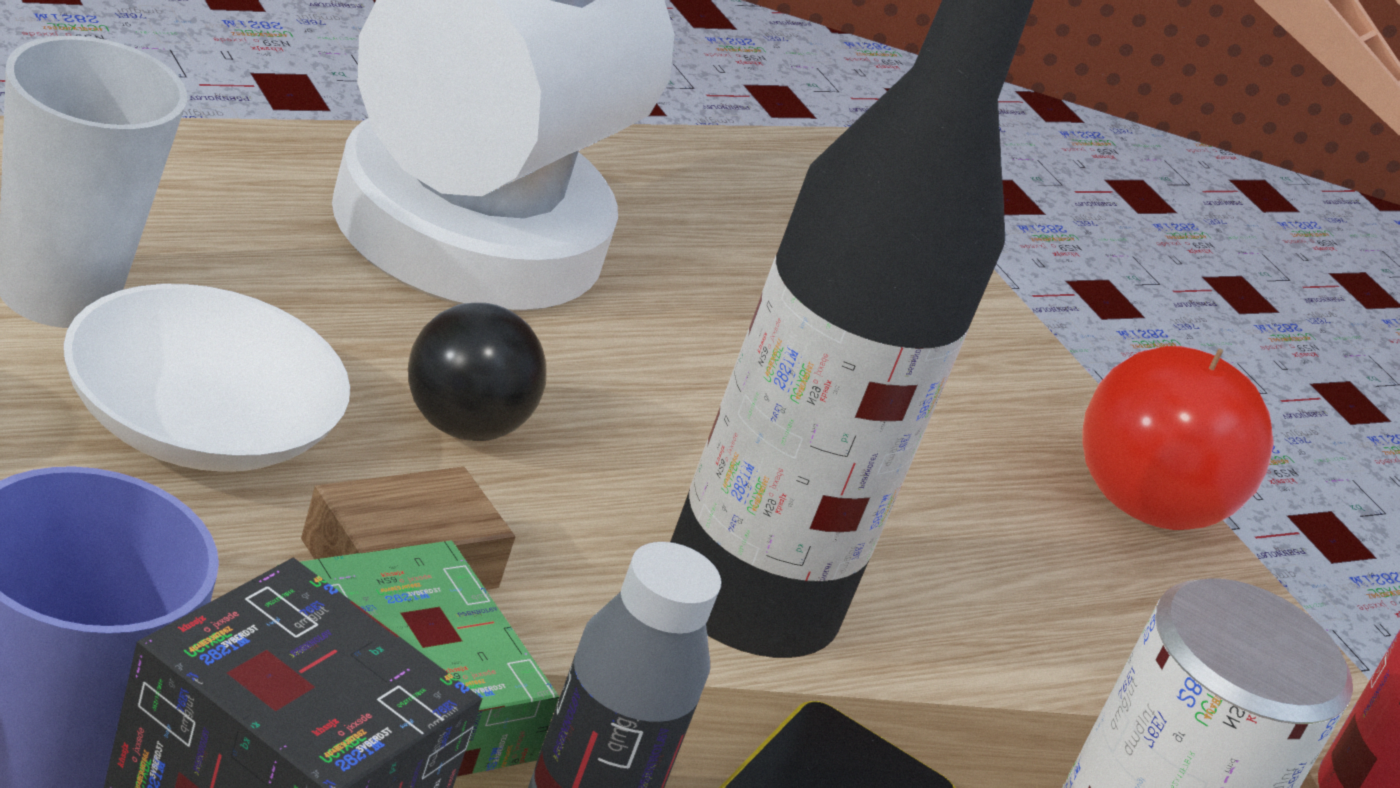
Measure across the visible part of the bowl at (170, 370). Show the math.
Real size ≈ 10.9 cm
Opposite edges: (64, 348), (345, 408)
Size in the image = √((345 − 64)² + (408 − 348)²) = 287 px
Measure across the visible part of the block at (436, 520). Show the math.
Real size ≈ 7.7 cm
Opposite edges: (311, 499), (513, 534)
Size in the image = √((513 − 311)² + (534 − 499)²) = 205 px
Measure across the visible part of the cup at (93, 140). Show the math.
Real size ≈ 10.7 cm
Opposite edges: (87, 305), (97, 38)
Size in the image = √((97 − 87)² + (305 − 38)²) = 267 px
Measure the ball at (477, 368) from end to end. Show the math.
Real size ≈ 5.6 cm
Opposite edges: (477, 302), (477, 440)
Size in the image = 440 − 302 = 138 px
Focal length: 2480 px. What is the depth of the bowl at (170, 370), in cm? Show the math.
Depth = focal length × real size ÷ size in the image = 2480 × 10.9 ÷ 287 = 94.2 cm
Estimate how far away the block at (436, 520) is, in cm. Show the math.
Depth = focal length × real size ÷ size in the image = 2480 × 7.7 ÷ 205 = 93.2 cm
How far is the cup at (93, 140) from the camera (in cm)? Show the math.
Depth = focal length × real size ÷ size in the image = 2480 × 10.7 ÷ 267 = 99.4 cm
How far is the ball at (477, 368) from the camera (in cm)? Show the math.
Depth = focal length × real size ÷ size in the image = 2480 × 5.6 ÷ 138 = 100.6 cm
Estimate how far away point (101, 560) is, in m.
0.818
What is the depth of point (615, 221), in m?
1.140
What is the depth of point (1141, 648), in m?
0.878
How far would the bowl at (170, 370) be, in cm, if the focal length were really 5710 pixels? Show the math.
Depth = focal length × real size ÷ size in the image = 5710 × 10.9 ÷ 287 = 216.9 cm
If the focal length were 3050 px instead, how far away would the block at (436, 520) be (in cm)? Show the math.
Depth = focal length × real size ÷ size in the image = 3050 × 7.7 ÷ 205 = 114.6 cm
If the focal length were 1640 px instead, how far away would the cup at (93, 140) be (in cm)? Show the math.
Depth = focal length × real size ÷ size in the image = 1640 × 10.7 ÷ 267 = 65.7 cm
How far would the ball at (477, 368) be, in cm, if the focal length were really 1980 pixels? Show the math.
Depth = focal length × real size ÷ size in the image = 1980 × 5.6 ÷ 138 = 80.3 cm
